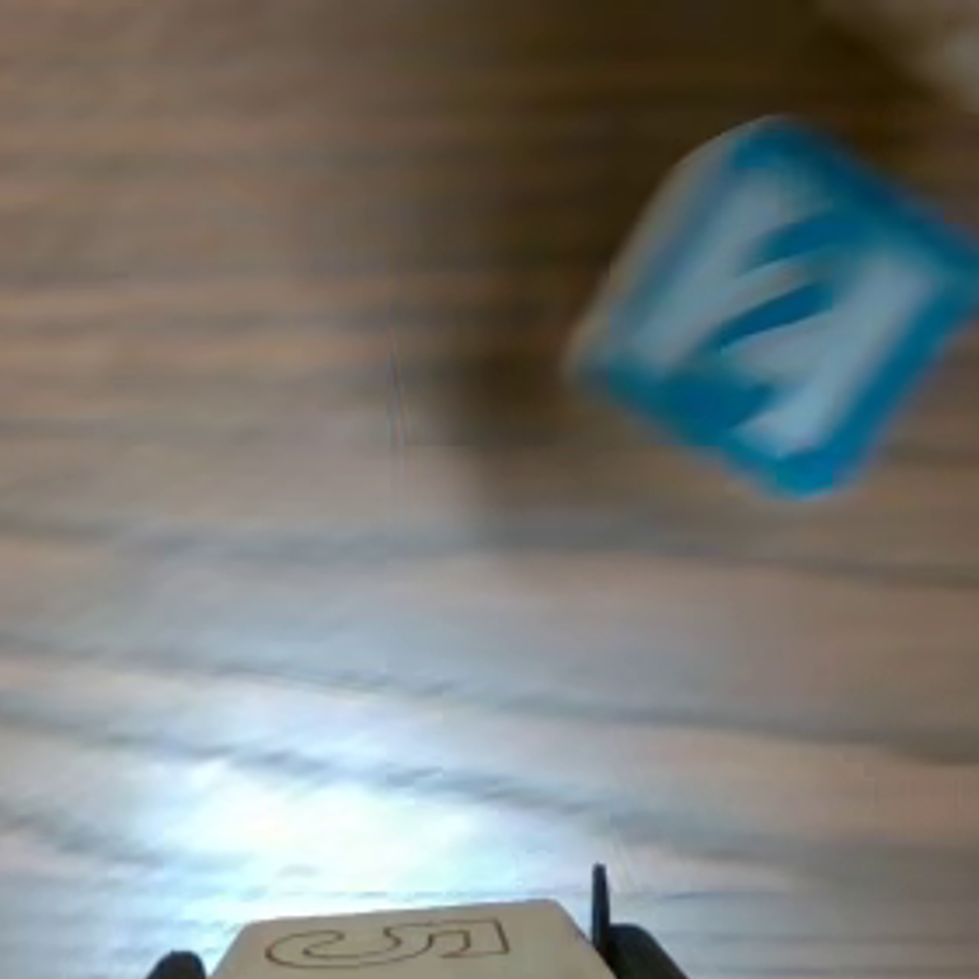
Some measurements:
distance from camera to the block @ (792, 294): 116mm
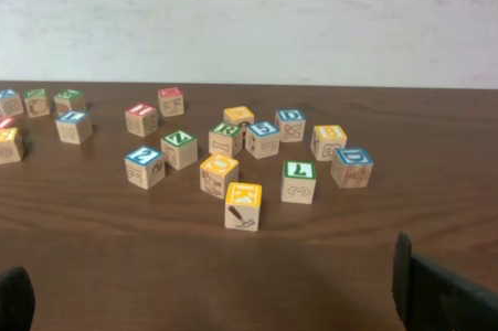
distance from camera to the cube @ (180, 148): 387mm
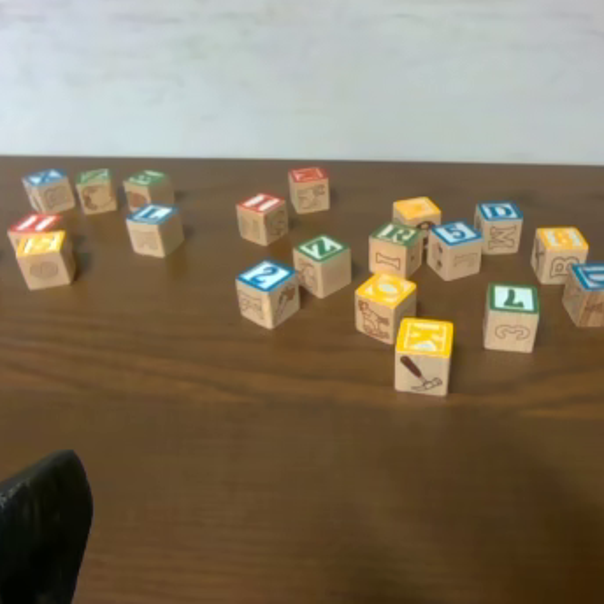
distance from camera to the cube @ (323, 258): 389mm
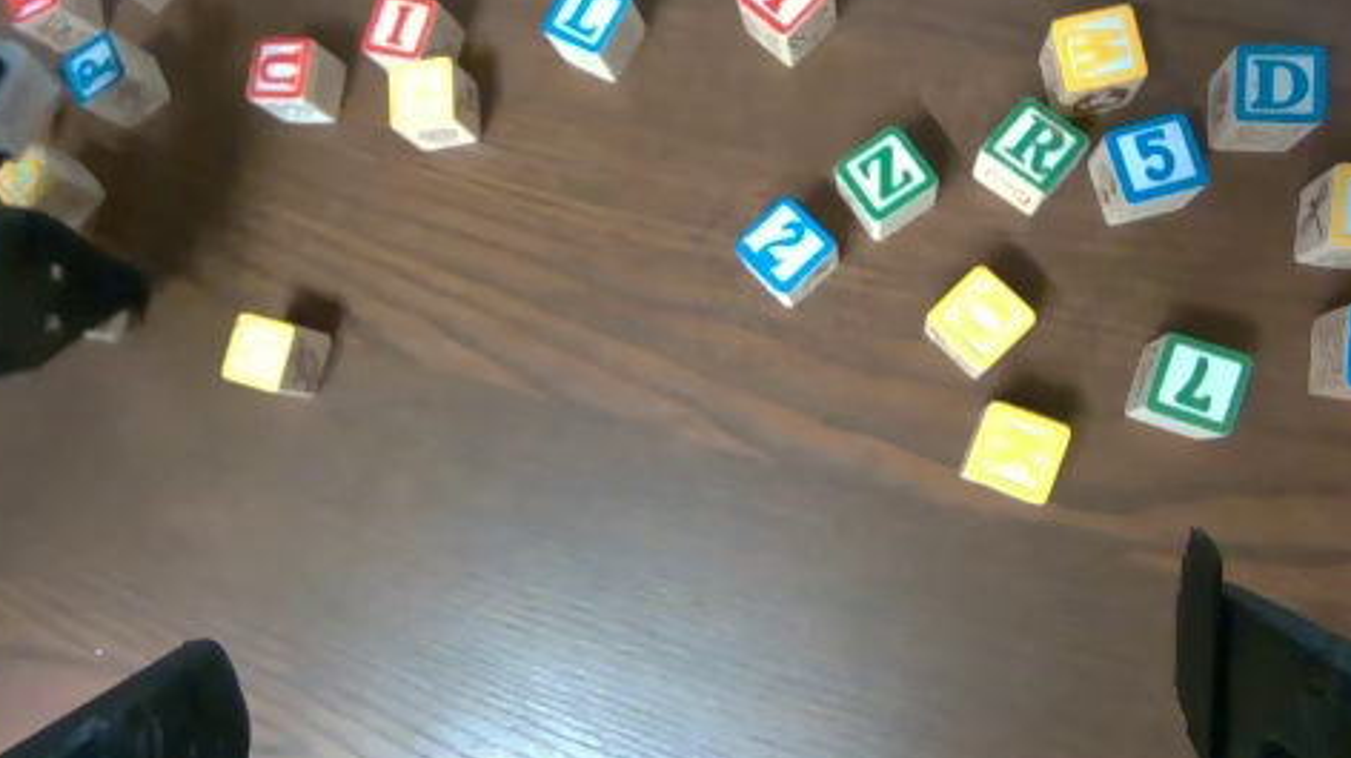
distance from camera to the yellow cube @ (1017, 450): 339mm
